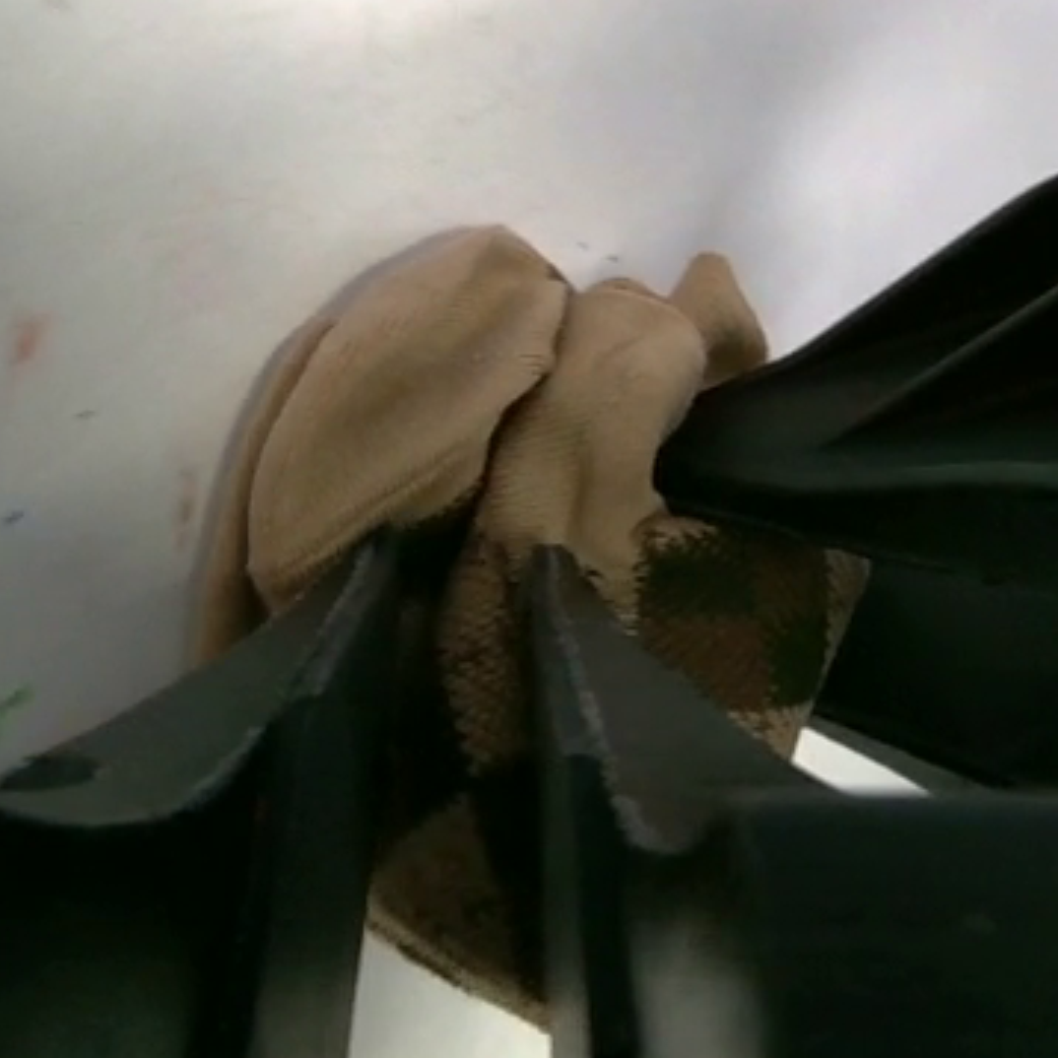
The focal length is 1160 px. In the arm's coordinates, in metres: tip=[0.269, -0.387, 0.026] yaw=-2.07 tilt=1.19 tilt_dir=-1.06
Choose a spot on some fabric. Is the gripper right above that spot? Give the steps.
Fabric: at (486, 406)
Where the gripper would land: (457, 567)
Offset right in the picture ≈ -0.005 m, after correcting for the viewing angle (in raw pixels, the point is right of the landing spot)
Offset up in the picture ≈ 0.020 m
Picture right, in the arm's axes = (cos(yaw), sin(yaw)) = (cos(-2.07), sin(-2.07)) = (-0.479, -0.878)
Picture up, in the arm's axes = (-sin(yaw), cos(yaw)) = (0.878, -0.479)
Move = offset right * picture right + offset up * picture up = -0.005 * (-0.479, -0.878) + 0.020 * (0.878, -0.479) = (0.020, -0.005) m
Goal = tip + move = (0.269, -0.387) + (0.020, -0.005) = (0.289, -0.392) m
Distance to move = sqrt(0.020^2 + (-0.005)^2) = 0.021 m
Lined up (within 0.02 m)? 0.021 >= 0.02, so no
